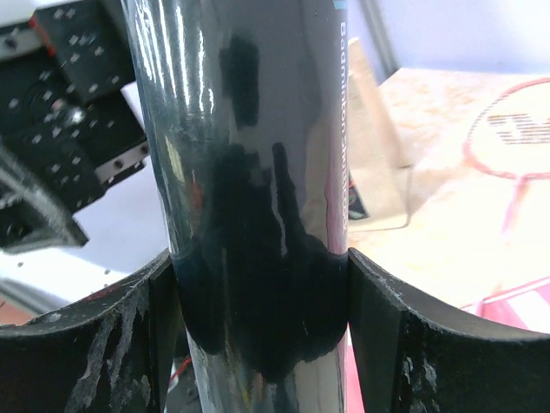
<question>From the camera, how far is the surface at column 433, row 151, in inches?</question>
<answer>23.7 in</answer>
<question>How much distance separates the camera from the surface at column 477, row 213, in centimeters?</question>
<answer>47.3 cm</answer>
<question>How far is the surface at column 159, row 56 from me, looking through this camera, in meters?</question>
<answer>0.084 m</answer>
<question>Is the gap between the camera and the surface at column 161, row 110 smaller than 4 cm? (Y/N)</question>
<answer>N</answer>
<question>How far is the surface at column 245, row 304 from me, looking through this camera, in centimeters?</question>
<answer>9.9 cm</answer>
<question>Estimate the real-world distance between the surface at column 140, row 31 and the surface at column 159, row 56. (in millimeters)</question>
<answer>9 mm</answer>
